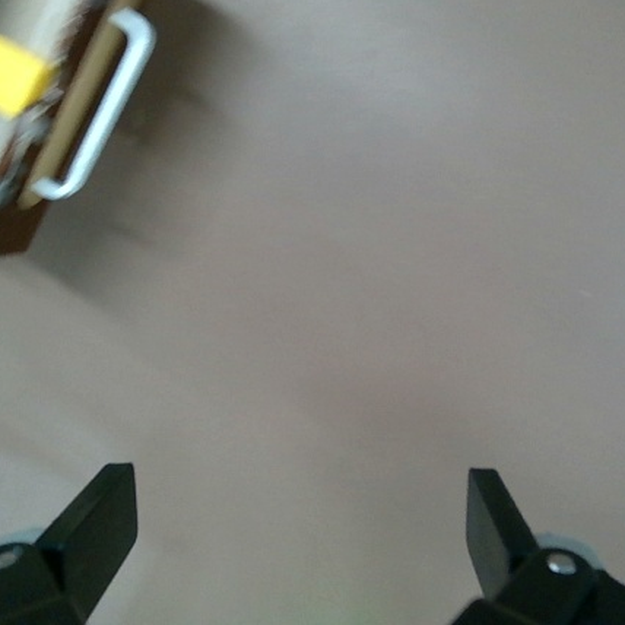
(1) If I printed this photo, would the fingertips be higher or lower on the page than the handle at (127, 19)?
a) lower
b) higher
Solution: a
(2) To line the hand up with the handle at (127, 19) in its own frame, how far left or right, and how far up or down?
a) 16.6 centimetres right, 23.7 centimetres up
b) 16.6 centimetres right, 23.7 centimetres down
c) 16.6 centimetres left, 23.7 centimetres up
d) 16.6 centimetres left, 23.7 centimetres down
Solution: c
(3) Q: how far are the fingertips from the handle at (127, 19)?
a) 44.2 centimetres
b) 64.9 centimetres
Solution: a
